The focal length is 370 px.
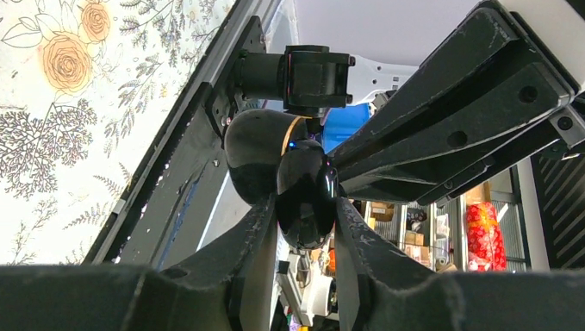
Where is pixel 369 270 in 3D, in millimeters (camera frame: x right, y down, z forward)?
(16, 21, 76)

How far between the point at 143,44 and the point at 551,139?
31.1cm

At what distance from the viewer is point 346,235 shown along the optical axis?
0.329ft

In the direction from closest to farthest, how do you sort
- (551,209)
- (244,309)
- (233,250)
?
(244,309) < (233,250) < (551,209)

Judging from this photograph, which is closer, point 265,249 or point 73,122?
point 265,249

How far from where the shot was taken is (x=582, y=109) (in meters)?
0.195

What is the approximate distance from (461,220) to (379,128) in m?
4.232

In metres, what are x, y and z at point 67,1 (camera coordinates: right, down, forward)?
(-0.149, -0.109, 0.247)

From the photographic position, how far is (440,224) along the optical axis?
4.058m

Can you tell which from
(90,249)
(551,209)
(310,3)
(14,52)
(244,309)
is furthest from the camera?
(551,209)

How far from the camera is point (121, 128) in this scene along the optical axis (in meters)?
0.311

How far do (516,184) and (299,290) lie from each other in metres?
4.391

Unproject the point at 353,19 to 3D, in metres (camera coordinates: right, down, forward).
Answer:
(0.127, -0.303, 0.754)

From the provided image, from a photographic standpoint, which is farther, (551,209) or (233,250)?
(551,209)

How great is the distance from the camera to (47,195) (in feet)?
0.820

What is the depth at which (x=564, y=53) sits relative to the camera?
0.153 meters

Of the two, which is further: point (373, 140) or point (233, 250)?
point (373, 140)

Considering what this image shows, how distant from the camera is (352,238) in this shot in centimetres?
9.7

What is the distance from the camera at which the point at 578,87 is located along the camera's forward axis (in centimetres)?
15.2

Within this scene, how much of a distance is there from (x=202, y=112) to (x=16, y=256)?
0.236 meters

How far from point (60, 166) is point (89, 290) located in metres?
0.264

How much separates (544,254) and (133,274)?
16.095ft

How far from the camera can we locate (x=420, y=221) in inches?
161.16
